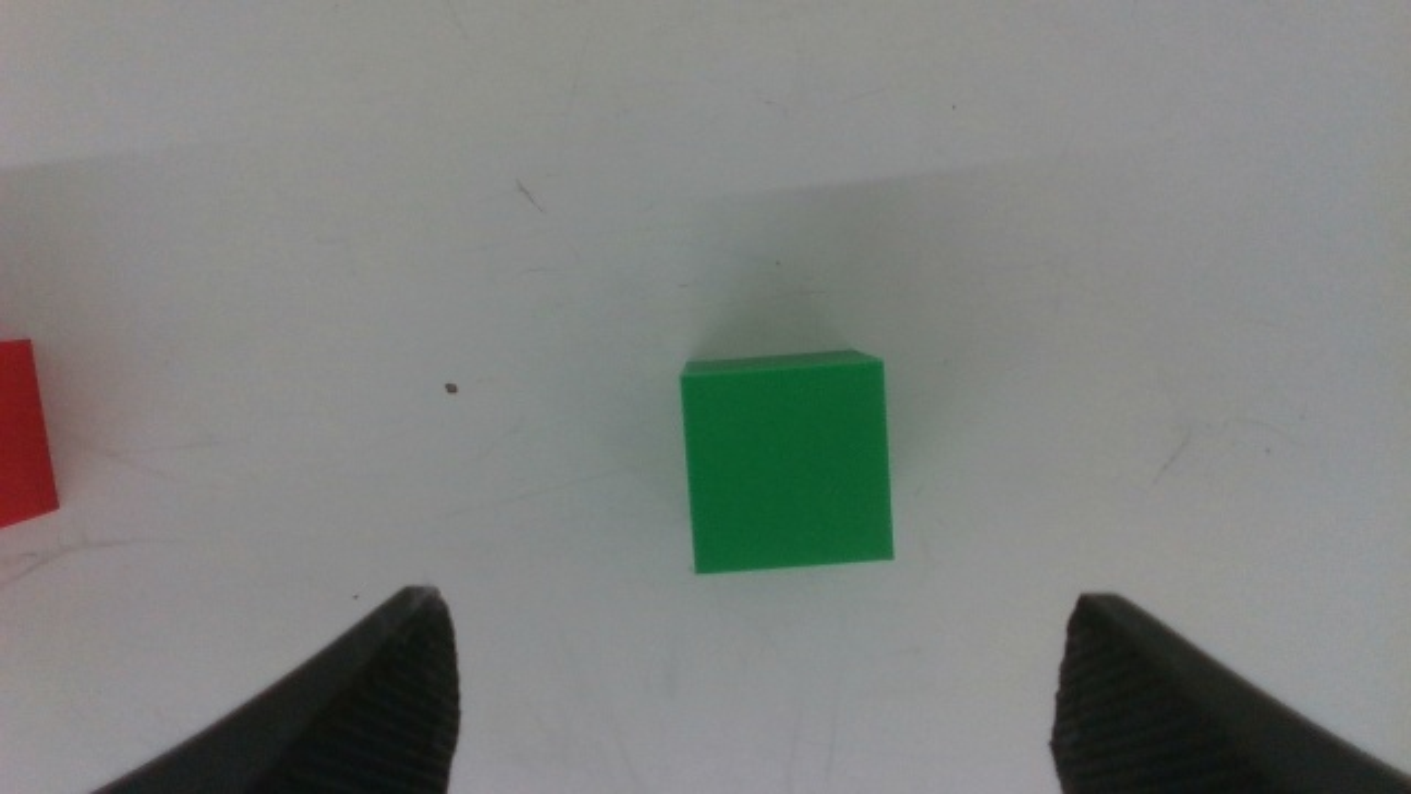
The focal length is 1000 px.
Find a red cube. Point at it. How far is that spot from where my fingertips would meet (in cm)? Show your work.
Where the fingertips would meet: pixel (761, 662), depth: about 11.9 cm
Red cube: pixel (27, 470), depth: about 28.1 cm
Forward = object depth - fingertip depth = 28.1 - 11.9 = 16.2 cm
Right of the fingertips: about -19.7 cm
Down from the fingertips: about -1.1 cm
Distance = sqrt(forward^2 + right^2 + down^2) = sqrt(16.2^2 + (-19.7)^2 + (-1.1)^2) = 25.5 cm
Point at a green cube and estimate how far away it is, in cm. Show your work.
Location: (785, 411)
Edges: (780, 358), (796, 564)
Apparent size = sqrt((796 - 780)^2 + (564 - 358)^2) = 207 px
True size: about 5.1 cm
Depth = focal length * true size / apparent size = 1000 * 5.1 / 207 = 24.6 cm
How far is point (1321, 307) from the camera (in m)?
0.289
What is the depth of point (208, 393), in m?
0.292
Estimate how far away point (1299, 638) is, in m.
0.299
